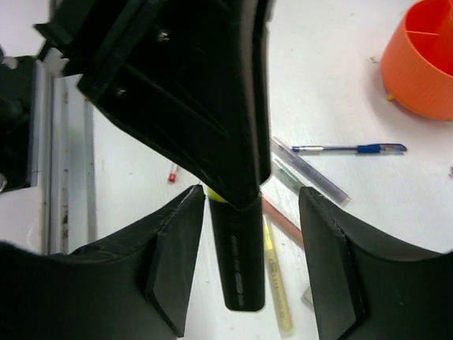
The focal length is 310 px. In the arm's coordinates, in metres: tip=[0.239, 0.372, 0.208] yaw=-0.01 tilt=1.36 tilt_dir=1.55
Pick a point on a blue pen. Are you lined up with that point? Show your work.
Blue pen: pixel (374, 148)
Where the gripper would land if lowered vertically: (249, 192)
Offset right in the picture ≈ 0.172 m
Offset up in the picture ≈ 0.139 m
Picture right, in the arm's axes = (cos(yaw), sin(yaw)) = (cos(-0.01), sin(-0.01)) = (1.000, -0.010)
Picture up, in the arm's axes = (-sin(yaw), cos(yaw)) = (0.010, 1.000)
Move = offset right · picture right + offset up · picture up = 0.172 · (1.000, -0.010) + 0.139 · (0.010, 1.000) = (0.173, 0.137) m
Goal = tip + move = (0.239, 0.372) + (0.173, 0.137) = (0.412, 0.509) m
Length of the move = √(0.173² + 0.137²) = 0.221 m
Lined up (within 0.02 m)? 0.221 ≥ 0.02, so no
